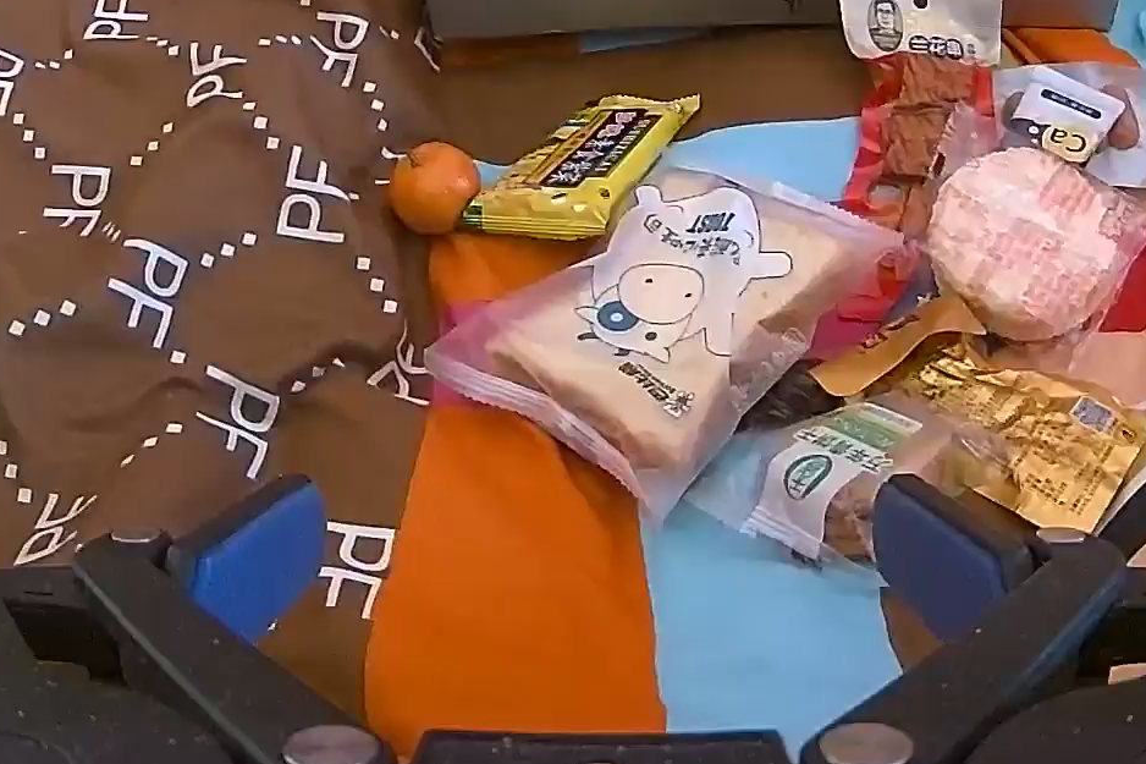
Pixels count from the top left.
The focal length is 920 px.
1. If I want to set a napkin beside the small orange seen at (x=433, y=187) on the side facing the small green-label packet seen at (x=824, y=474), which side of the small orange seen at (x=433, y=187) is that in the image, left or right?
Right.
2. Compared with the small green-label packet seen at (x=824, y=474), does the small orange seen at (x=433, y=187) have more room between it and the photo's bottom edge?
Yes.
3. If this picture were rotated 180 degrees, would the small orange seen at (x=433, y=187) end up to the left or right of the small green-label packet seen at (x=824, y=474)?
Right.
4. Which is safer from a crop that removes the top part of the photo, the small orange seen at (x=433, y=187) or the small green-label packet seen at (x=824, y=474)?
The small green-label packet.
